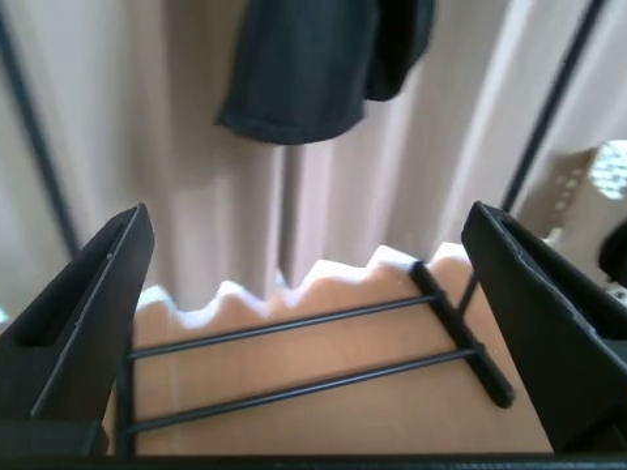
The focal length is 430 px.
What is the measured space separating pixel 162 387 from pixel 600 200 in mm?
1067

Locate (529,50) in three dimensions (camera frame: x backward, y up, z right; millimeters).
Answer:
(-924, 385, 447)

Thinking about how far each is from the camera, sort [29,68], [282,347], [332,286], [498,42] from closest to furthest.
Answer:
[29,68], [498,42], [282,347], [332,286]

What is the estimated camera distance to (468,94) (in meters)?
0.893

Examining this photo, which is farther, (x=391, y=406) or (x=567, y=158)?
(x=567, y=158)

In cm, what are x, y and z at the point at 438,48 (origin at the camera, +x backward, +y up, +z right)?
(-87.0, 37.0, 24.5)

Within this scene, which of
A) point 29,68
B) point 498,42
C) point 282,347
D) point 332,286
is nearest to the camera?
point 29,68

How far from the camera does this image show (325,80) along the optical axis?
36.2cm

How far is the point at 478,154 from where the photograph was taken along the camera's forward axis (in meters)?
1.096

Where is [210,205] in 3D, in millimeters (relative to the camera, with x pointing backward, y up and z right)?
(-908, 63, -222)

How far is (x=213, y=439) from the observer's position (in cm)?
80.6

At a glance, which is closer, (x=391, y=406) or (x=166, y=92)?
(x=166, y=92)

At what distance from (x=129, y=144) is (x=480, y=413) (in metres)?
0.880

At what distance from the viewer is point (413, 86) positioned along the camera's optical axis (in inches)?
36.31

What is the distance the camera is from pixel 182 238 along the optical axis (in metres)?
0.868

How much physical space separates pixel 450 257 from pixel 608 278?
372 mm

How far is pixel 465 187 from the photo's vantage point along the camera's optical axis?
3.813ft

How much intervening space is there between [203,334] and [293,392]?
0.264m

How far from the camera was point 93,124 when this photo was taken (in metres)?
0.722

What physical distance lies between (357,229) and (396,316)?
240 millimetres

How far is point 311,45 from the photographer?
1.079 feet

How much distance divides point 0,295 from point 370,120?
2.922 feet
